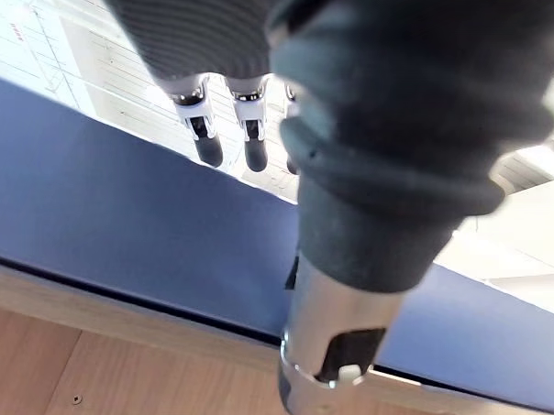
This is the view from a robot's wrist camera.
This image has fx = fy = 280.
Prompt: Where along the depth axis is pixel (123, 146), counting from the camera, in cm?
Response: From the viewpoint of this photo, pixel (123, 146) is 8.7 centimetres away.

Prompt: Please report the distance between the lens and the folder located at (124, 239). Use cm.
Response: The distance between the lens and the folder located at (124, 239) is 9.2 centimetres.

Prompt: I want to know how far pixel (2, 238) is from the folder located at (124, 239). Use cm.
Response: A straight line from pixel (2, 238) to the folder located at (124, 239) would be 3.1 centimetres long.

Prompt: Which is the far one, pixel (538, 311) or pixel (2, 238)?
Response: Of pixel (538, 311) and pixel (2, 238), the one with the larger depth is pixel (538, 311).

